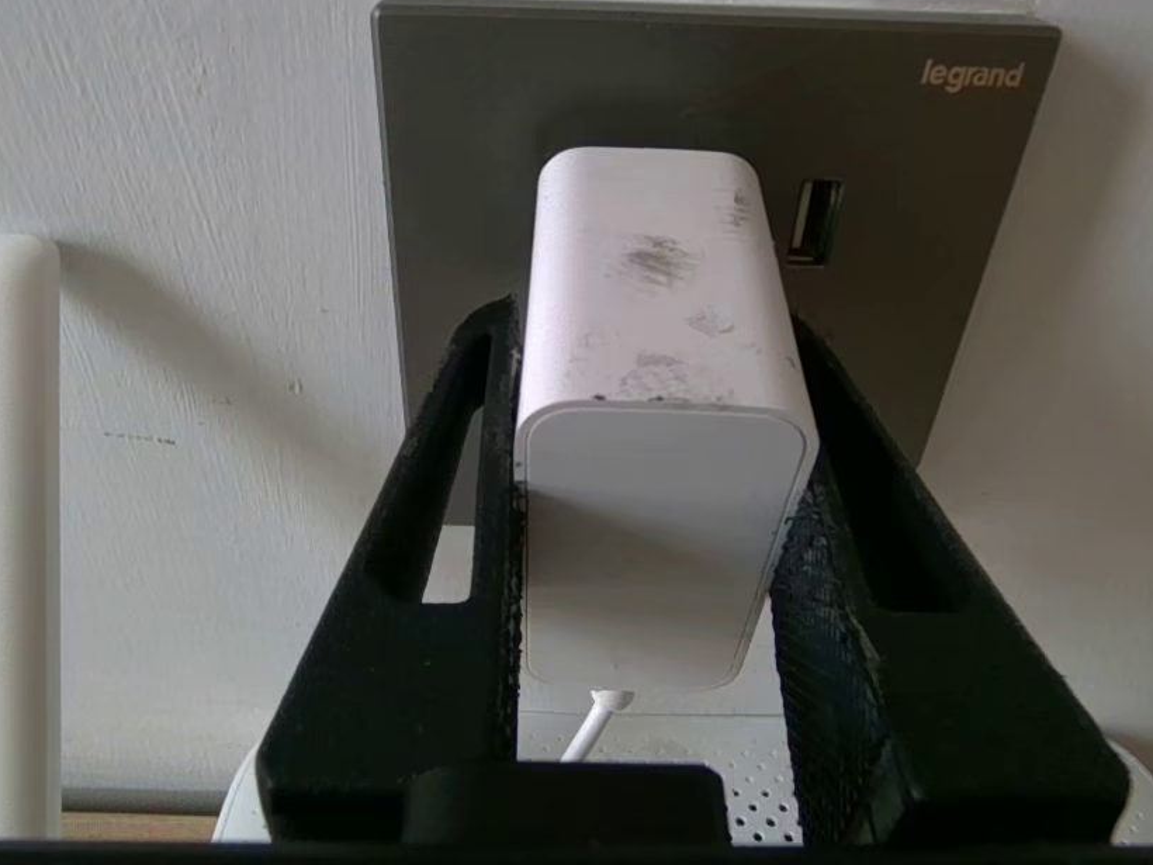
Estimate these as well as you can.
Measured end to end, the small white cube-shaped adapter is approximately 0.072 m.
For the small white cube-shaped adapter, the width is 0.030 m.
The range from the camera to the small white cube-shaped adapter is 0.090 m.
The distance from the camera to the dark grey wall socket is 0.129 m.
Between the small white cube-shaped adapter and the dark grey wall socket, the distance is 0.063 m.
